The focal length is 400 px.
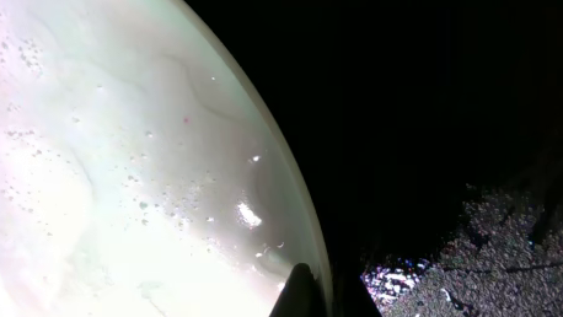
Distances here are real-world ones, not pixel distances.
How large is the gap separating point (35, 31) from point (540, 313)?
137mm

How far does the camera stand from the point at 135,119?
9.4 centimetres

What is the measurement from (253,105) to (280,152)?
0.040ft

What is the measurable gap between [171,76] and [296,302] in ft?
0.178

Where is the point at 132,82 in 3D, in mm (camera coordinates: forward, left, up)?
(92, 33, 17)

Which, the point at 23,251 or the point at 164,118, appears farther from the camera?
the point at 23,251

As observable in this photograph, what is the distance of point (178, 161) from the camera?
0.312 feet

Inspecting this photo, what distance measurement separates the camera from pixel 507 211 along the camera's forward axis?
0.290ft

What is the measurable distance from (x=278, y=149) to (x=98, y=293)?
67mm

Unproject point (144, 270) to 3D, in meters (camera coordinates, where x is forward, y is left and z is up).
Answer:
(0.108, 0.035, -0.029)

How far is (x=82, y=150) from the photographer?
100 mm

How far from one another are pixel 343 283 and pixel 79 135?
7.1cm

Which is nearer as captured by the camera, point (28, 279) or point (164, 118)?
point (164, 118)

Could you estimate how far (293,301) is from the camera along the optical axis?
7.4cm

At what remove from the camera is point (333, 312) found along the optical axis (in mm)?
81

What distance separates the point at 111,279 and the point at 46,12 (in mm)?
68

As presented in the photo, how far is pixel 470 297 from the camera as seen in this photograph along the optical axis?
0.097 metres

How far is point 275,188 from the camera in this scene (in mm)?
92

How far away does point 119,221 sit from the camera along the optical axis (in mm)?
105

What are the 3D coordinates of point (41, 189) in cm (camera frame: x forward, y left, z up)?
(10.8, 6.2, -0.8)
